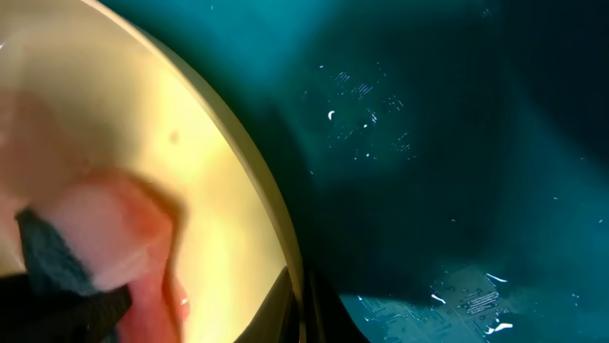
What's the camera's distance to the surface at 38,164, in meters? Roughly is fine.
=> 0.13
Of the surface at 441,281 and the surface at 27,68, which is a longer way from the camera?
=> surface at 27,68
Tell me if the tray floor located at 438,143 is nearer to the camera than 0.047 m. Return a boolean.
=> False
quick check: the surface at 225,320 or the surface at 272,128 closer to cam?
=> surface at 272,128
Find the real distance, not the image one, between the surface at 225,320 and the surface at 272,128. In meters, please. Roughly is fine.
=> 0.08
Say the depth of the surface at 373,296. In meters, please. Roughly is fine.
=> 0.09
